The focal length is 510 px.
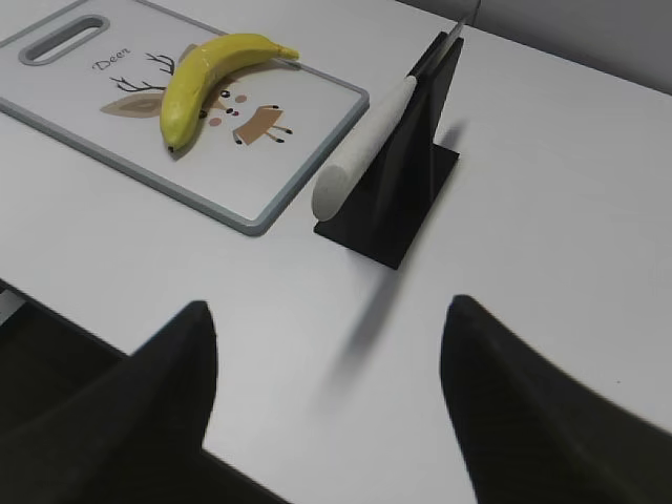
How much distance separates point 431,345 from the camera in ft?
1.233

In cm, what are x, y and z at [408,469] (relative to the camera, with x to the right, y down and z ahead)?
(4.4, 14.8, 32.3)

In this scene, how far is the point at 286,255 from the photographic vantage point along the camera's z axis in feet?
1.358

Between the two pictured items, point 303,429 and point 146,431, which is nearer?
point 146,431

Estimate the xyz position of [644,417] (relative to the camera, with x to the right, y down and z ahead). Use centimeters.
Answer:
(21.0, 12.7, 35.6)

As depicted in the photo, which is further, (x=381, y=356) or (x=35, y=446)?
(x=381, y=356)

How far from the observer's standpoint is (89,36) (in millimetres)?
558

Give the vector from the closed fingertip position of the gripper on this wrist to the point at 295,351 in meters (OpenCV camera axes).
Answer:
(-0.029, 0.058, 0.244)

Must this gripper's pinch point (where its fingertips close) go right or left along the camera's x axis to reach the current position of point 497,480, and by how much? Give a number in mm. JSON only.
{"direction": "right", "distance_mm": 29}

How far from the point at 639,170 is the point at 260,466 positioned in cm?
44.1

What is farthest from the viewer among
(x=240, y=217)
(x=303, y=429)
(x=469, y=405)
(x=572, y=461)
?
(x=240, y=217)

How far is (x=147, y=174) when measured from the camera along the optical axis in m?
0.444

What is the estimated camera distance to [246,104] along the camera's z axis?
51.2cm

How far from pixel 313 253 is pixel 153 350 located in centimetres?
32.5

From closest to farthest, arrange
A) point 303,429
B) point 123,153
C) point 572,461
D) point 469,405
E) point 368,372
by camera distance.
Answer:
point 572,461, point 469,405, point 303,429, point 368,372, point 123,153

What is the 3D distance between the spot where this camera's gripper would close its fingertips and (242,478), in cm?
23.5

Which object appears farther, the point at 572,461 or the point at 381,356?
the point at 381,356

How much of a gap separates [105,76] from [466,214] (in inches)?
14.96

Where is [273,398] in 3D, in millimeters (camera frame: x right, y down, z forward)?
(-43, 110, 343)

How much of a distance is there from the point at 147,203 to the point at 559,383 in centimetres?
40.5

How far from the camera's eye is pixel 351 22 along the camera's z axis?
623 mm

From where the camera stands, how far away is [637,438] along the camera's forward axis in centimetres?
6.7

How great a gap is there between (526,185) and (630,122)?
0.167m

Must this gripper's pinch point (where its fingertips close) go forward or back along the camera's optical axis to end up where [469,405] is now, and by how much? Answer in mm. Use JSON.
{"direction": "back", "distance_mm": 18}

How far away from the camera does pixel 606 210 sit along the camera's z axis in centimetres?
47.2

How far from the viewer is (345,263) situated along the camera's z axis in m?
0.414

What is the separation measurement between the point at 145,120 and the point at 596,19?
51.8cm
